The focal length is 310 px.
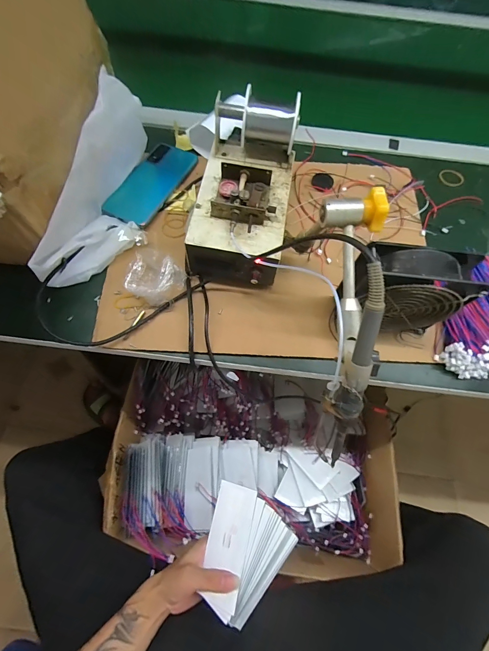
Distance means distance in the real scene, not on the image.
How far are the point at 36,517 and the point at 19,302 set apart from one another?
1.138ft

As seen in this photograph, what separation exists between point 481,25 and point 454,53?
6.6cm

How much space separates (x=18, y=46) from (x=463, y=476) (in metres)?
1.399

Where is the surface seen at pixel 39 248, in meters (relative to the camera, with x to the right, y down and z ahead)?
(-0.223, -0.084, 0.333)

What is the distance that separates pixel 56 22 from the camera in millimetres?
306

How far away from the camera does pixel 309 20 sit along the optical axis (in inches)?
32.75

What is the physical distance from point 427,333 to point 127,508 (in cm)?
55.3

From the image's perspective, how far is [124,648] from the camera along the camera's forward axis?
0.385 metres

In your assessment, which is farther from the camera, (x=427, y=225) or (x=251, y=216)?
(x=427, y=225)

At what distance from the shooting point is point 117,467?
1.797ft

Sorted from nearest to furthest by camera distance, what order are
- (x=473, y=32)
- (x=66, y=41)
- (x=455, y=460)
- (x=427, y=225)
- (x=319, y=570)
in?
(x=66, y=41) → (x=427, y=225) → (x=319, y=570) → (x=473, y=32) → (x=455, y=460)

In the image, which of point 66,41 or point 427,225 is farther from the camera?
point 427,225

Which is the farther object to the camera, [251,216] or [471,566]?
[471,566]

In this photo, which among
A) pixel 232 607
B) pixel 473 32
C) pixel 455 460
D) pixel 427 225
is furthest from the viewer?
pixel 455 460

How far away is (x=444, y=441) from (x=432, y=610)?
28.44 inches

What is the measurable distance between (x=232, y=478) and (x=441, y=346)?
0.448 m

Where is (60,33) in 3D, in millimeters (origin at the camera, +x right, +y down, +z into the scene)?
(-188, -298, 311)

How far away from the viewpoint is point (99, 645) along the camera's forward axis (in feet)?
1.246

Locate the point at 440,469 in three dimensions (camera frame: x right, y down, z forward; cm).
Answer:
(67.6, 49.7, 105.5)

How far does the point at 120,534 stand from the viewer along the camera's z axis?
511mm

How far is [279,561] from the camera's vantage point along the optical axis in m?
0.410

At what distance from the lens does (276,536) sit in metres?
0.405

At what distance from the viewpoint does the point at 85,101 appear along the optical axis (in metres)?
0.362
